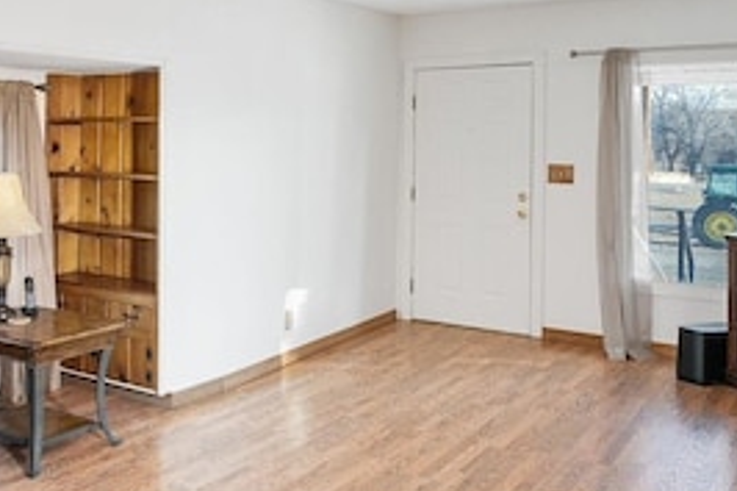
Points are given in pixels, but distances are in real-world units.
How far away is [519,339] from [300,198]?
2.01 m

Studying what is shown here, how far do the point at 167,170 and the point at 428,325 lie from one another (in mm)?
3085

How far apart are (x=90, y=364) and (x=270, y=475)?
1661 millimetres

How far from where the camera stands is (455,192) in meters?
7.01

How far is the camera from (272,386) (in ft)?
17.6

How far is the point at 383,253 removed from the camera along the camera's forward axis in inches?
278

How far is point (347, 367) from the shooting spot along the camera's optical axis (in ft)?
19.2

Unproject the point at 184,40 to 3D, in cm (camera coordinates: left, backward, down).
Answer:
(103, -473, -115)

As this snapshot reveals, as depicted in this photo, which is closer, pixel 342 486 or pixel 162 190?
pixel 342 486

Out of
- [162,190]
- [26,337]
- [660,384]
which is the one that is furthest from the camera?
[660,384]

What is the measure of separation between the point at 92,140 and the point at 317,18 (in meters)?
1.85

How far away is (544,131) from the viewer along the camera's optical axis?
666 cm

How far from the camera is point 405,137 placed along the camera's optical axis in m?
7.12

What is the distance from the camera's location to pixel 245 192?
210 inches

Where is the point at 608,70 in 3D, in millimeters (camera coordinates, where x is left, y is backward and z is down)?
(-1582, -6287, -1210)

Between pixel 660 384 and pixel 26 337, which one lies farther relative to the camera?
pixel 660 384

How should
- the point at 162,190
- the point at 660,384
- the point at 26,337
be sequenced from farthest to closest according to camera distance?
the point at 660,384 > the point at 162,190 > the point at 26,337

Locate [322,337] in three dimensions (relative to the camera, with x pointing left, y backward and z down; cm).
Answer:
(35, -626, 62)

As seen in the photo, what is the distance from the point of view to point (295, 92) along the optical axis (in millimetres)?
5776

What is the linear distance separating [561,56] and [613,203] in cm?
112

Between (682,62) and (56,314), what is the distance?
4.39m

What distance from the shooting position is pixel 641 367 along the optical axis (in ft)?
20.4
